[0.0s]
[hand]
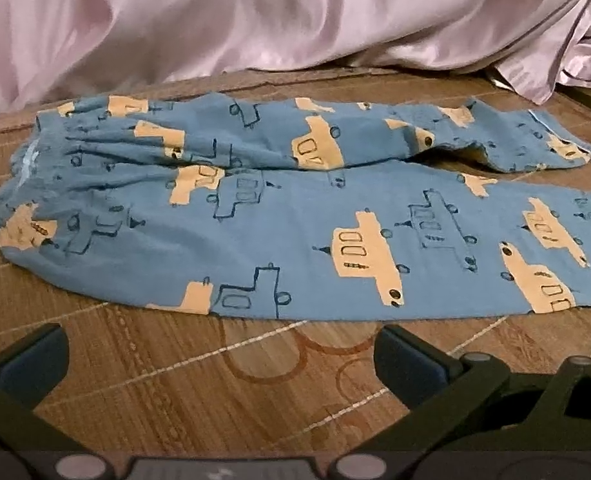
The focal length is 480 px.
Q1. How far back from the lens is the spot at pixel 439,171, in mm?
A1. 410 mm

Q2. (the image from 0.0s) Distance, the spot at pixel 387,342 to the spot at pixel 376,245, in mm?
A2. 185 mm

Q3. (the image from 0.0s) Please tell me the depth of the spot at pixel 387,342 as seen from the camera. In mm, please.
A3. 128 mm

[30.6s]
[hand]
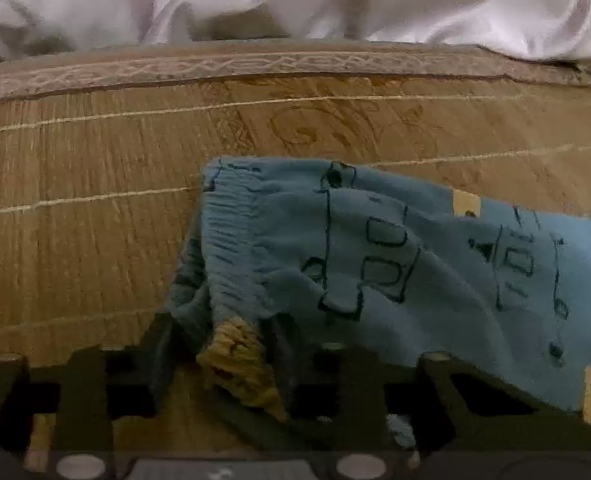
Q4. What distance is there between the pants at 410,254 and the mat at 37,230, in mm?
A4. 171 mm

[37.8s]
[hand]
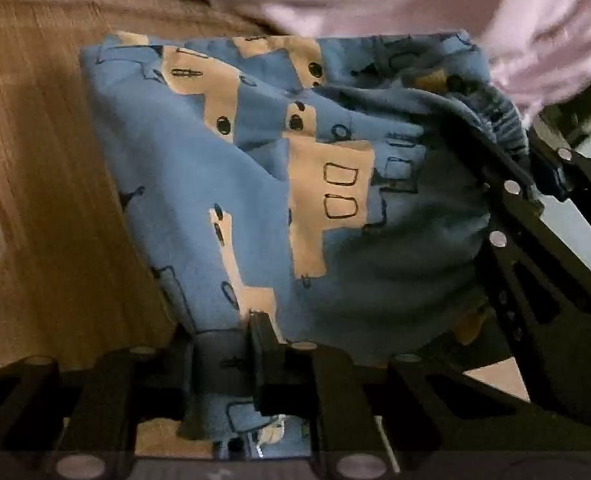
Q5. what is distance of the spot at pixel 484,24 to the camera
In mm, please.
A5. 483 mm

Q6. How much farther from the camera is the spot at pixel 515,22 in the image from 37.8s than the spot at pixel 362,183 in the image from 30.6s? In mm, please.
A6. 264 mm

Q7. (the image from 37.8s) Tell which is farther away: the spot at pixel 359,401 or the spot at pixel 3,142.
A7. the spot at pixel 3,142

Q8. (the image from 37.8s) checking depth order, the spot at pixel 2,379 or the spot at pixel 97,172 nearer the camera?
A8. the spot at pixel 2,379

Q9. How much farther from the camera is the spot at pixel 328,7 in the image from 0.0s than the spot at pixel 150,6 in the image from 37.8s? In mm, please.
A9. 152 mm

